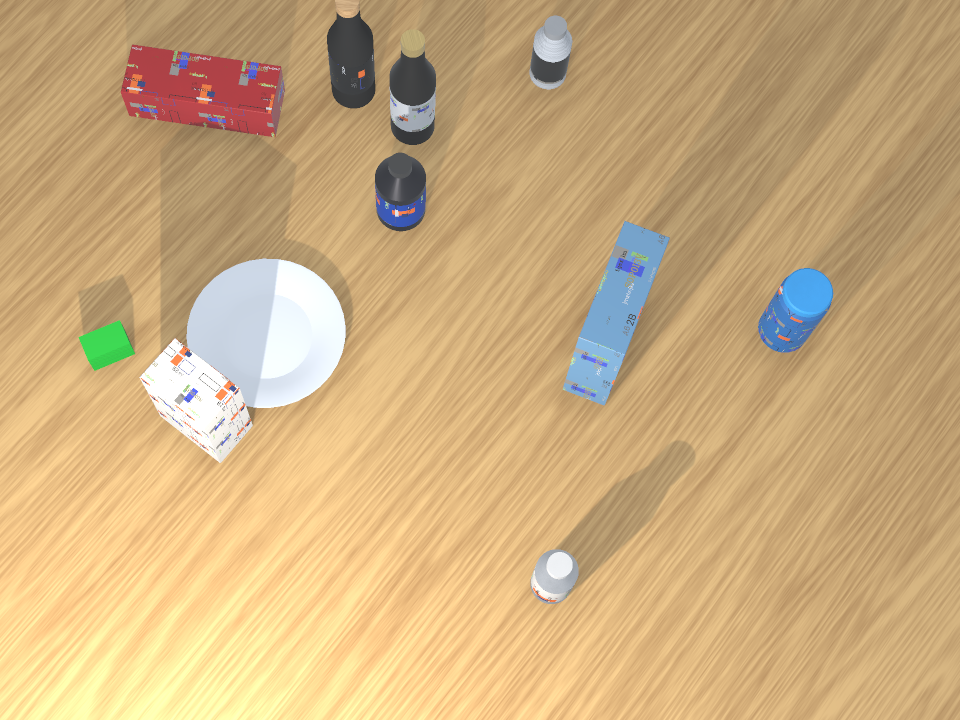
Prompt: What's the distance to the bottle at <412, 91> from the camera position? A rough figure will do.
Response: 7 ft

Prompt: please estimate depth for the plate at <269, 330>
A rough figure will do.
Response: 7 ft

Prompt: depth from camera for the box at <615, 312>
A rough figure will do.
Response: 6 ft

